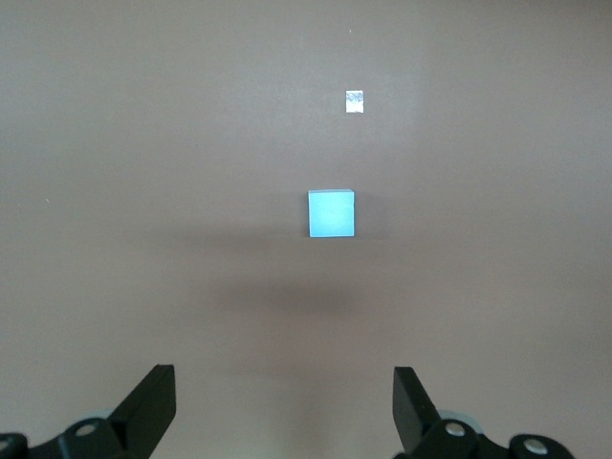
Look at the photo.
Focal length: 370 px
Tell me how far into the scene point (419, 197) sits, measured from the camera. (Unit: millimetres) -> 553
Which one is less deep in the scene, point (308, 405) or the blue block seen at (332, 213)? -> blue block seen at (332, 213)
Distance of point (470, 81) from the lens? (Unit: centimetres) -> 52
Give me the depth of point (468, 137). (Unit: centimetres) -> 54
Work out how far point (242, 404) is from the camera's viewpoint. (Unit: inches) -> 24
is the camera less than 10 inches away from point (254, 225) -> Nope.
